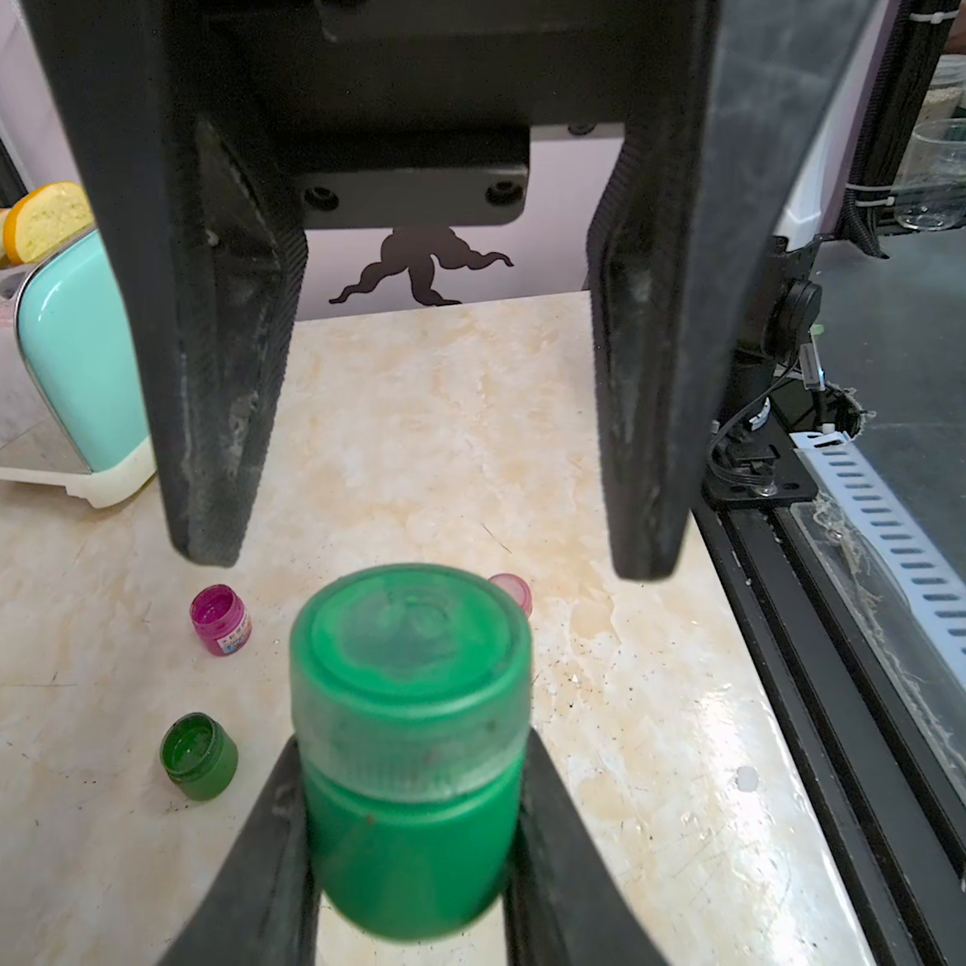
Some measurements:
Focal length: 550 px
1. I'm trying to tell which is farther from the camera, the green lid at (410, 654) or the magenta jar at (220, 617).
magenta jar
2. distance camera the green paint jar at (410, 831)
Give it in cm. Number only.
6.6
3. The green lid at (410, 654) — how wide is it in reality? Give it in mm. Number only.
30
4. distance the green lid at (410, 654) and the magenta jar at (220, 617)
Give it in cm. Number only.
33.6
